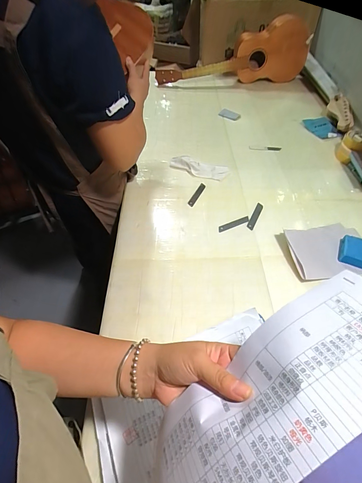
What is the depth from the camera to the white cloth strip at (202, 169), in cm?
82.6
